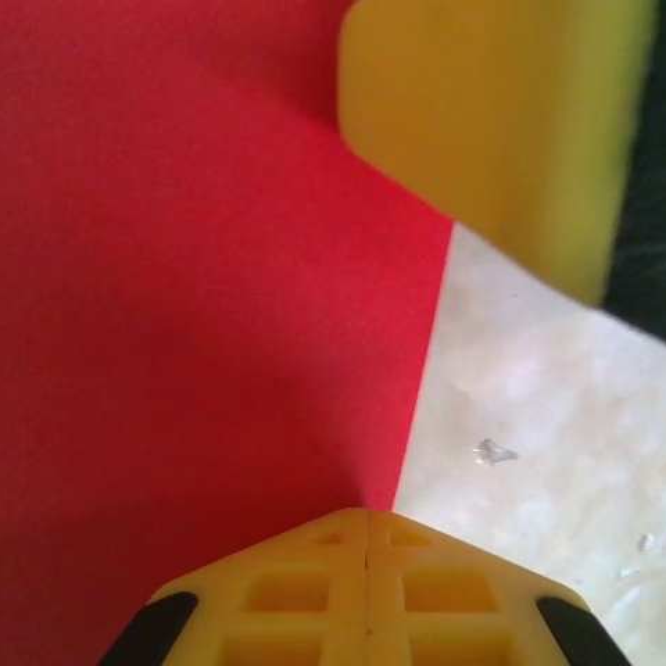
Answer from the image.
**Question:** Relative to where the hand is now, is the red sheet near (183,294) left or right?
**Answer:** left

